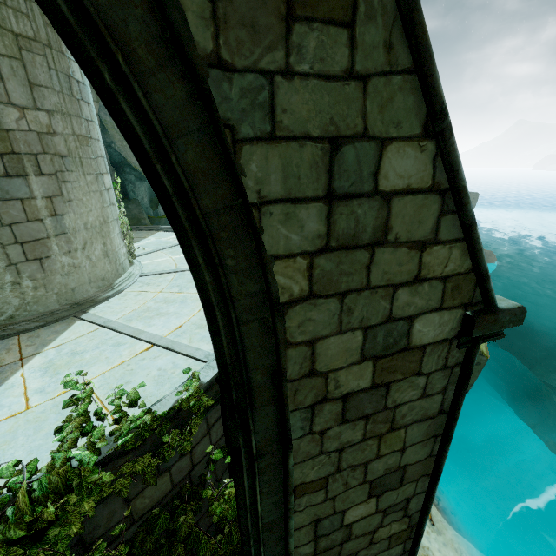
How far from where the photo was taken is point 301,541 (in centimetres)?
270

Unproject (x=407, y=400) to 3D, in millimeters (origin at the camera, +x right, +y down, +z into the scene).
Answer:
(1134, 1074, 2428)

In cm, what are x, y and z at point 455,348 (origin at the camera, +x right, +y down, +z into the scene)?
(152, 60, 237)

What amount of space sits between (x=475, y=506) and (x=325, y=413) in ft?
28.8

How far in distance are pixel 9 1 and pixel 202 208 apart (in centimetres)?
680

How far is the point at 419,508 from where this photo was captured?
128 inches

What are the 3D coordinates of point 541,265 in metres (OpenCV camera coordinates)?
(40.55, -1.94, 42.75)

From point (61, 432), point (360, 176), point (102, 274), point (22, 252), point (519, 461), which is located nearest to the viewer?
point (360, 176)

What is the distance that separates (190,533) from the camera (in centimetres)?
365

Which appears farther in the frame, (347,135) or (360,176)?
(360,176)

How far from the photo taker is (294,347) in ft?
5.98

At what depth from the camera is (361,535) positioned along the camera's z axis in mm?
3049

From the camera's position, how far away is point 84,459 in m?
2.68

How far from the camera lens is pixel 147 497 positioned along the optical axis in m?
3.45

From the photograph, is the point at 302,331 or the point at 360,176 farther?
the point at 302,331

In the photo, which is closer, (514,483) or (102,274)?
(102,274)

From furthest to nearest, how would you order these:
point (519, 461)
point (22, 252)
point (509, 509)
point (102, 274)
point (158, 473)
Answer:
point (519, 461), point (509, 509), point (102, 274), point (22, 252), point (158, 473)

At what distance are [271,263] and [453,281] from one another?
56.5 inches

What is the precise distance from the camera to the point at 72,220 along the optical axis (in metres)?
6.02

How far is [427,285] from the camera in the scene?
2.00 metres

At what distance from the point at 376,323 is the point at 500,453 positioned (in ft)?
37.4

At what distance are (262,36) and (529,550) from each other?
11168mm

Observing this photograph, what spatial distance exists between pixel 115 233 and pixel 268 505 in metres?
7.35
